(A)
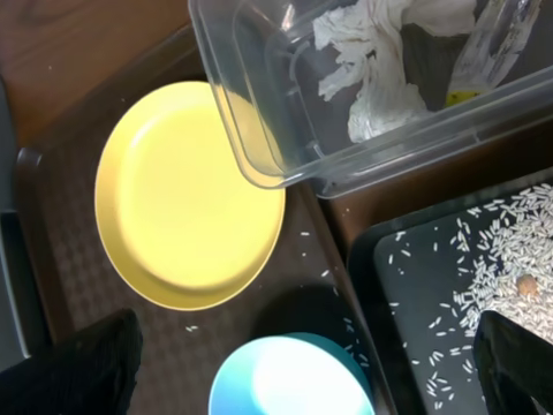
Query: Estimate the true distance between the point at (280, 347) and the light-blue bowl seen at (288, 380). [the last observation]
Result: approx 2.7 cm
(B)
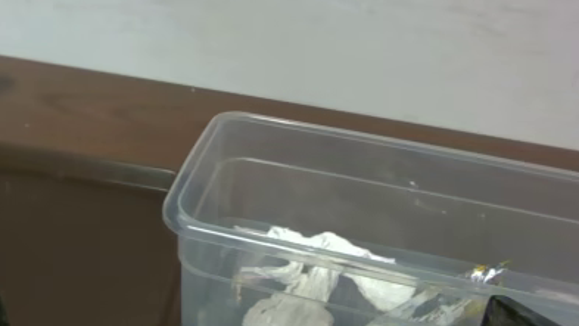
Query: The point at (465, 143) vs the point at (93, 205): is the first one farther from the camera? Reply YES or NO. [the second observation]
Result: YES
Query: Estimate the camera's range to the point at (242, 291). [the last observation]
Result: 24.6 cm, roughly.
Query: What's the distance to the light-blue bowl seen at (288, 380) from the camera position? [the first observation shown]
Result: The depth is 28.8 cm.
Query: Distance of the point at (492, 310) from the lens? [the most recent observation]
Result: About 9.4 cm from the camera.
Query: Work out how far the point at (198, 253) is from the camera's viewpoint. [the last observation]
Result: I'd say 22.9 cm.
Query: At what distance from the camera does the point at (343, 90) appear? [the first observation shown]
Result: 25.9 cm from the camera.
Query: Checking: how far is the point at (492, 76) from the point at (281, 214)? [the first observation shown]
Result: About 15.8 cm apart.
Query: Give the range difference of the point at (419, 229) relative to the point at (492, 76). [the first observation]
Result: My estimate is 5.4 cm.
